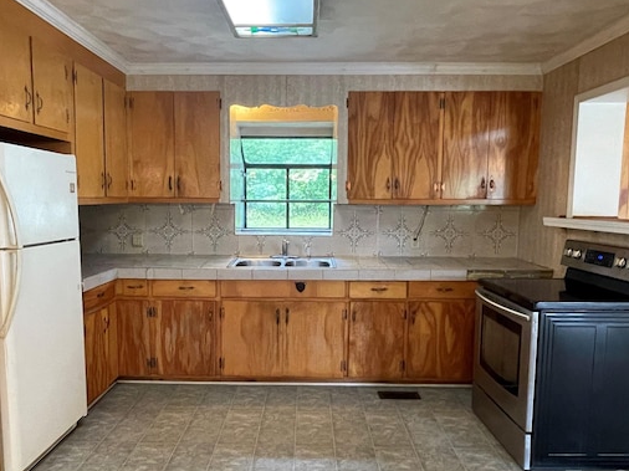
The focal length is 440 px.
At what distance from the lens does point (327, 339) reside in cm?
327

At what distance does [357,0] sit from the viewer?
231 cm

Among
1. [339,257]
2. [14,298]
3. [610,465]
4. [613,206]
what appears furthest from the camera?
[339,257]

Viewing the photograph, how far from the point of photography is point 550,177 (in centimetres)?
335

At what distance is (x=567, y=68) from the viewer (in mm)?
3176

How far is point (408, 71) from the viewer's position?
11.4 ft

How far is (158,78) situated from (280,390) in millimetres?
2601

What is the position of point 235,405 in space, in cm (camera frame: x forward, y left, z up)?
(296, 54, -117)

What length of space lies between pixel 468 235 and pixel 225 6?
273 centimetres

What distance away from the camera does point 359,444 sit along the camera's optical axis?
8.27ft

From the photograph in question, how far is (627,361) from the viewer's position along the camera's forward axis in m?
2.28

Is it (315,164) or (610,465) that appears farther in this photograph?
(315,164)

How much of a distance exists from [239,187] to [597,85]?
269cm

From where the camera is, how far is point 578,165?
300 cm

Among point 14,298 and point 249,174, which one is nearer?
point 14,298

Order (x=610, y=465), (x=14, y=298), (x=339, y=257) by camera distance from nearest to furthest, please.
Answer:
(x=14, y=298), (x=610, y=465), (x=339, y=257)

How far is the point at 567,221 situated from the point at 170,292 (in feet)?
9.08

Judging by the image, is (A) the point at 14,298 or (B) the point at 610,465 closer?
(A) the point at 14,298

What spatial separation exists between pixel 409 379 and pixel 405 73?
2346 millimetres

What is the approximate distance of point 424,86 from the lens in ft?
11.5

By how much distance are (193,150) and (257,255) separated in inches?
40.2

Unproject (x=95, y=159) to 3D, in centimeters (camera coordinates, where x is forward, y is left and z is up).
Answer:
(294, 150, 52)

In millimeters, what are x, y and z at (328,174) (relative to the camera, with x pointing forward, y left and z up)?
(4069, -126, 559)
